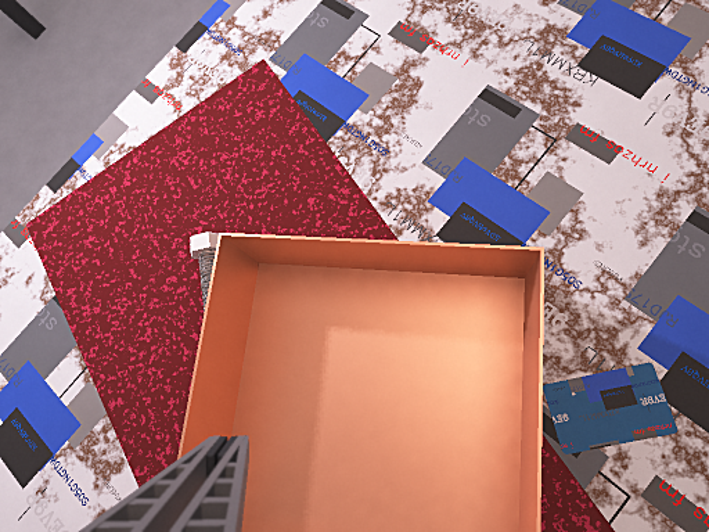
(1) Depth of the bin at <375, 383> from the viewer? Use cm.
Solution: 42.4 centimetres
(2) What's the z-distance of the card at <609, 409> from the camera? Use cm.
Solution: 38.8 centimetres
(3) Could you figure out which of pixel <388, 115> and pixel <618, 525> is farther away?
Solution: Pixel <388, 115>
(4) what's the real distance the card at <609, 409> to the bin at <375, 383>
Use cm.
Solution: 18.5 centimetres
